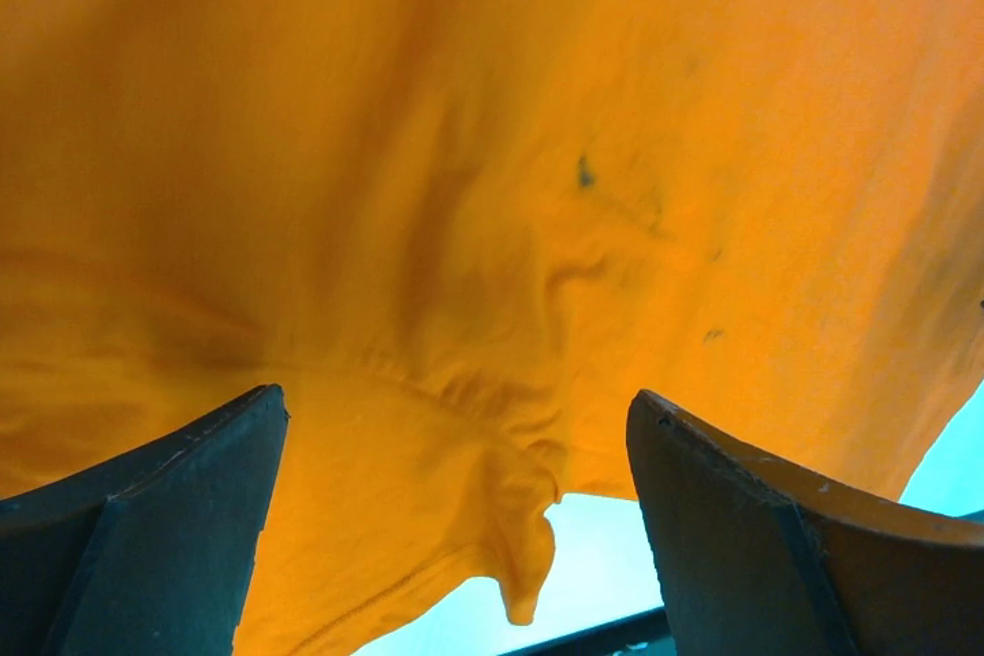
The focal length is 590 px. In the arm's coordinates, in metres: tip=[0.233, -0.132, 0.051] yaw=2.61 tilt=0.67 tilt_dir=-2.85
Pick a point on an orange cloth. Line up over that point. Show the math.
Orange cloth: at (470, 215)
Where the gripper would land: (390, 349)
Error right in the picture ≈ 0.026 m
Error up in the picture ≈ 0.039 m
Picture right, in the arm's axes = (cos(yaw), sin(yaw)) = (cos(2.61), sin(2.61)) = (-0.862, 0.507)
Picture up, in the arm's axes = (-sin(yaw), cos(yaw)) = (-0.507, -0.862)
Move = error right · picture right + error up · picture up = 0.026 · (-0.862, 0.507) + 0.039 · (-0.507, -0.862) = (-0.042, -0.020) m
New position = tip + move = (0.233, -0.132) + (-0.042, -0.020) = (0.191, -0.152) m
Distance to move = √((-0.042)² + (-0.020)²) = 0.047 m
Lined up to begin with (within 0.02 m)? 0.047 ≥ 0.02, so no
